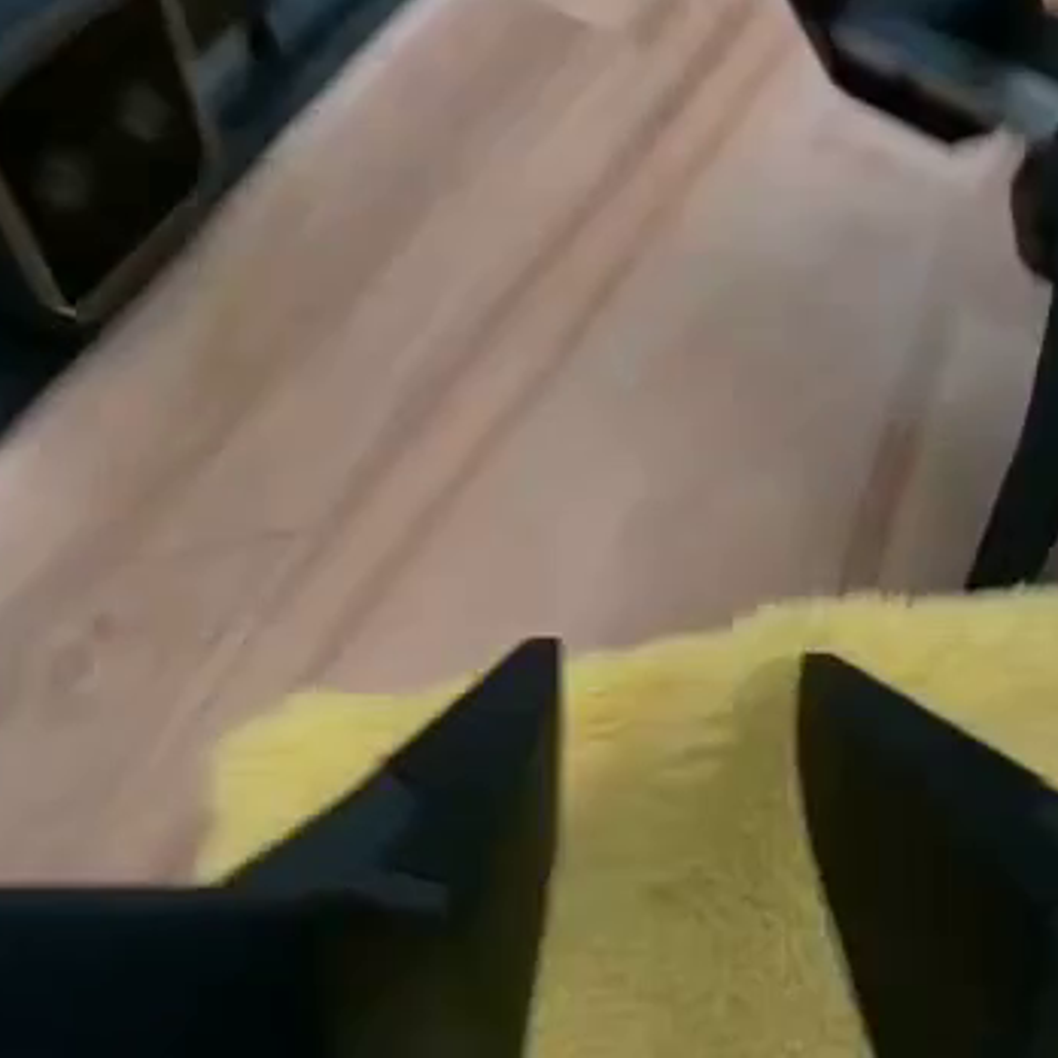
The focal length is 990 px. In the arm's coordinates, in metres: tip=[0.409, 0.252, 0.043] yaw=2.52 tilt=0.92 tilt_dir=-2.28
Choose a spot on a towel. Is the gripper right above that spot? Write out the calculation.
Towel: pixel (703, 828)
Spot straight below the gripper: (661, 720)
Error right in the image ≈ 0.007 m
Error up in the image ≈ -0.011 m
Image right, in the arm's axes = (cos(yaw), sin(yaw)) = (cos(2.52), sin(2.52)) = (-0.813, 0.582)
Image up, in the arm's axes = (-sin(yaw), cos(yaw)) = (-0.582, -0.813)
Move = error right × image right + error up × image up = 0.007 × (-0.813, 0.582) + (-0.011) × (-0.582, -0.813) = (0.001, 0.013) m
New position = tip + move = (0.409, 0.252) + (0.001, 0.013) = (0.410, 0.265) m
Distance to move = √(0.001² + 0.013²) = 0.013 m
Lined up (within 0.02 m)? 0.013 < 0.02, so yes
